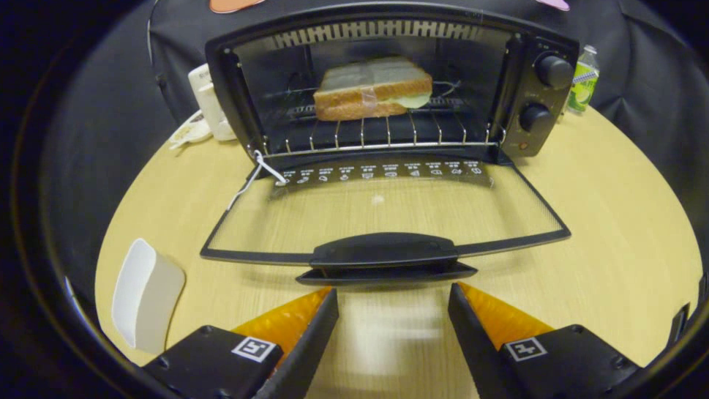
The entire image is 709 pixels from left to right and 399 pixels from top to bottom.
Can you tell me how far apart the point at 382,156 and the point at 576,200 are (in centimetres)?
24.4

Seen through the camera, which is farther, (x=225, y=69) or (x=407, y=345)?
(x=225, y=69)

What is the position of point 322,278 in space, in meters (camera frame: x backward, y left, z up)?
(-0.144, 0.022, -0.058)

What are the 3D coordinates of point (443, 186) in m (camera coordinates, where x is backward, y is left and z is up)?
(-0.227, -0.090, 0.015)

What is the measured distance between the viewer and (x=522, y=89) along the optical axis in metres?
0.15

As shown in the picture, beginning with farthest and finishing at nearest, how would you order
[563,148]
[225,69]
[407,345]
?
[563,148]
[225,69]
[407,345]

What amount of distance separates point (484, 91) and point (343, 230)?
0.710 ft

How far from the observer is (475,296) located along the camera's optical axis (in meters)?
0.12

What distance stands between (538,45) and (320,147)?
251 millimetres

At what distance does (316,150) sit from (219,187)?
0.16 meters

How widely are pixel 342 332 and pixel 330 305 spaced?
35mm

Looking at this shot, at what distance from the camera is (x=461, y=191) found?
219mm

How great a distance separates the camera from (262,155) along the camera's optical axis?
250 mm

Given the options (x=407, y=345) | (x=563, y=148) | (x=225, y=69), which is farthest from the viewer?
(x=563, y=148)

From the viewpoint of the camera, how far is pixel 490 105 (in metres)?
0.19

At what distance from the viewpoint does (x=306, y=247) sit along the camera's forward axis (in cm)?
19.6

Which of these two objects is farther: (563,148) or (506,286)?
(563,148)

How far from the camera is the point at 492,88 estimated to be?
178 millimetres

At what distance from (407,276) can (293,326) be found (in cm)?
7.6

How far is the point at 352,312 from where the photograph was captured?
156 mm

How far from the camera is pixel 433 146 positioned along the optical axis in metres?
0.23

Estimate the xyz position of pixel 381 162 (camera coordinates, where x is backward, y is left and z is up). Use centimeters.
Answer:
(-25.1, -2.9, 4.5)

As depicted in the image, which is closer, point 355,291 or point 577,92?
point 355,291
